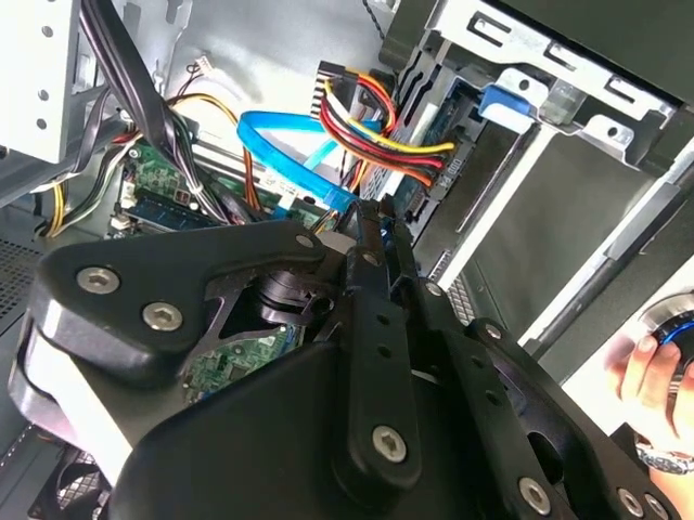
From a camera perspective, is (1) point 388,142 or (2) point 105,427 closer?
(2) point 105,427

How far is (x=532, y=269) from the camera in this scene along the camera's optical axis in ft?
0.765

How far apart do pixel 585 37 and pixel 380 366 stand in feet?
0.352

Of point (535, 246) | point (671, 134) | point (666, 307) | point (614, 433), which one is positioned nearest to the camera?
point (671, 134)

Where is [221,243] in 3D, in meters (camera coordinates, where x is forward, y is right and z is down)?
(0.094, -0.027, -0.003)

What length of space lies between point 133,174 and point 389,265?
242 mm

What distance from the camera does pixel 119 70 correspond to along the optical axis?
0.167m

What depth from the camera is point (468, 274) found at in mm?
289

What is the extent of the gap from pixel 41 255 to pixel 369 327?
12.21 inches

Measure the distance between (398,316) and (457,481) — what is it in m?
0.035

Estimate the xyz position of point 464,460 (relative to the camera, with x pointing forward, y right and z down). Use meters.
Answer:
(0.074, 0.021, 0.035)

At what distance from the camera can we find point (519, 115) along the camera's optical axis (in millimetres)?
137

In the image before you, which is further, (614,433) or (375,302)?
(614,433)

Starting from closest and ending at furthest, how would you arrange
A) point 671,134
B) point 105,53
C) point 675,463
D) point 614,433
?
point 671,134 → point 105,53 → point 675,463 → point 614,433

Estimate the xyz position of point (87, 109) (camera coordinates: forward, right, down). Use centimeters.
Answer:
(21.7, -13.1, -7.6)

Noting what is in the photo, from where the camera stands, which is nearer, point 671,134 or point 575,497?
point 575,497

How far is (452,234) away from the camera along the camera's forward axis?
173 mm

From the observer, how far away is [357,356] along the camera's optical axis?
7.7 centimetres

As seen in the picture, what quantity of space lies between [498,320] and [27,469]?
1.161ft

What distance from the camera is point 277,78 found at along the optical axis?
285 mm

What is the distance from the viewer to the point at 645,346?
0.363m

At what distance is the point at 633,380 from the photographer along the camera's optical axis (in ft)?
1.203

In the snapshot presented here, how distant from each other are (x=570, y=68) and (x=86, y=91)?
0.724ft
